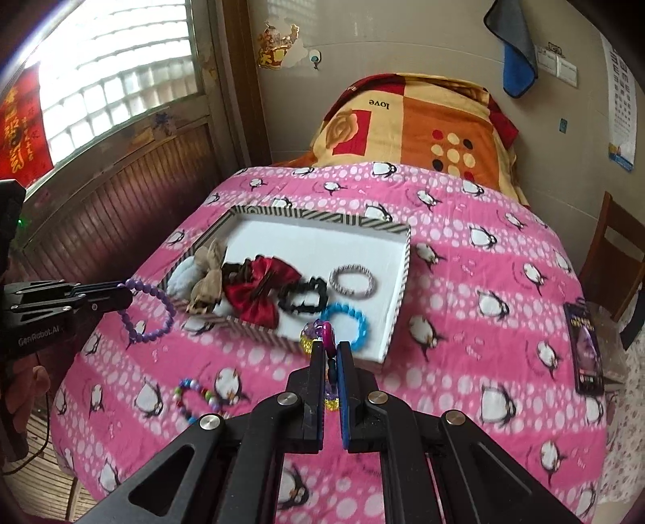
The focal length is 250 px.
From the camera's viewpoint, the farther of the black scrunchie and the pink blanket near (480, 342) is the black scrunchie.
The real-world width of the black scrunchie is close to 62 mm.
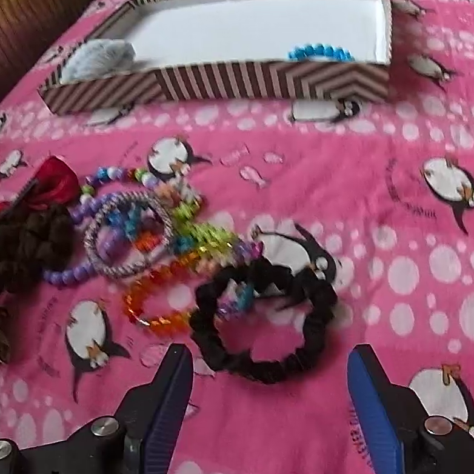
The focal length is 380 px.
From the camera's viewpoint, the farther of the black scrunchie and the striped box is the striped box.
